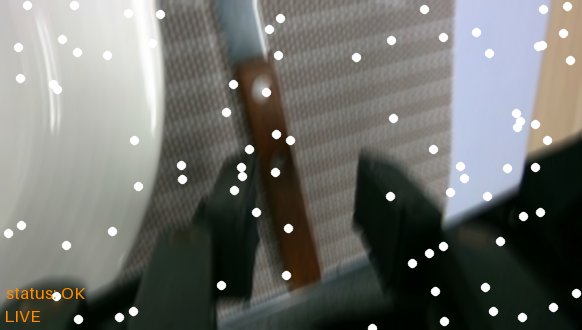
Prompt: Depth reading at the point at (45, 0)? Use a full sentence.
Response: The camera depth at the point at (45, 0) is 2.8 inches.

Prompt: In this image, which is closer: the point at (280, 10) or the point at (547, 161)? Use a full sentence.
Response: In the depth comparison of the point at (280, 10) and the point at (547, 161), the closer one is the point at (280, 10).

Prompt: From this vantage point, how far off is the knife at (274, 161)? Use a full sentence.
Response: The knife at (274, 161) appears at a camera distance of 4.9 inches.

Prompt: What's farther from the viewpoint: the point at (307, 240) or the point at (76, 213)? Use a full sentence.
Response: Measured from the camera, the farther of the point at (307, 240) and the point at (76, 213) is the point at (307, 240).

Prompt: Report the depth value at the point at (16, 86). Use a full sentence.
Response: Along the camera's viewing axis, the point at (16, 86) is 3.1 inches out.

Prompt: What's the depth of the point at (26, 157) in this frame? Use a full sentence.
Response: By my estimate, the point at (26, 157) is 3.3 inches from the camera.

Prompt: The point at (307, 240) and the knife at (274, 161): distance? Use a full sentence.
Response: The direct distance between the point at (307, 240) and the knife at (274, 161) works out to 1.5 inches.

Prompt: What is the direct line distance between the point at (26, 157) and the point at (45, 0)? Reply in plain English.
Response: Straight-line distance, the point at (26, 157) to the point at (45, 0): 1.5 inches.

